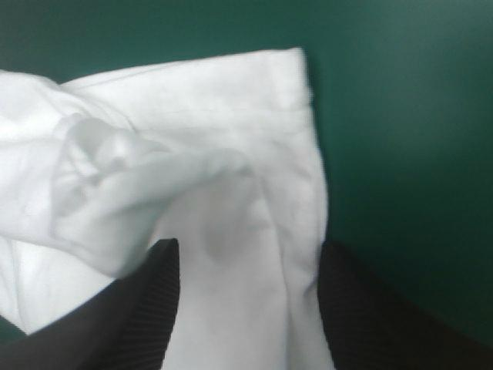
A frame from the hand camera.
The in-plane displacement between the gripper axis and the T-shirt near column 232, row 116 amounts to 0.6 centimeters to the left and 4.5 centimeters up.
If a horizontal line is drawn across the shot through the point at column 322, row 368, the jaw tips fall above it.
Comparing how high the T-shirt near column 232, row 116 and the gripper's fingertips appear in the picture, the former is higher.
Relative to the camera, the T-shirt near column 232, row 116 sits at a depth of 12.5 centimeters.
